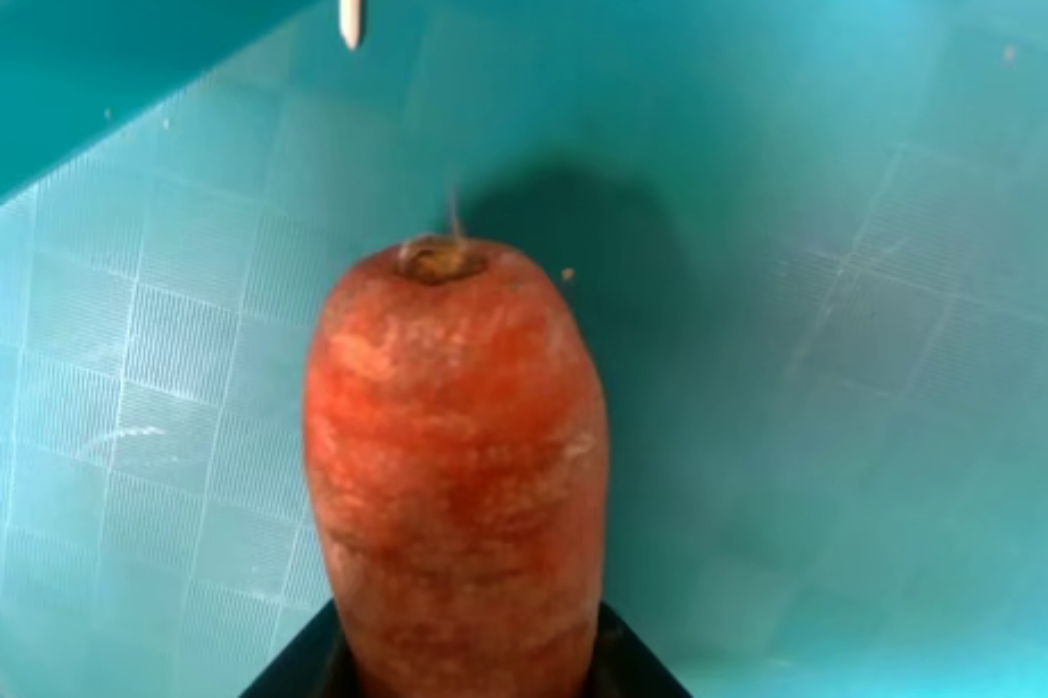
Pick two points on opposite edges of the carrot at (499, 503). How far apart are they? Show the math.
Physical span ≈ 2.9 cm
Opposite edges: (314, 503), (603, 503)
Span in pixels = 603 − 314 = 289 px
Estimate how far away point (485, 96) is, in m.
0.08
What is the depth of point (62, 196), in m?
0.08
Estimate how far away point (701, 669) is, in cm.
10.0
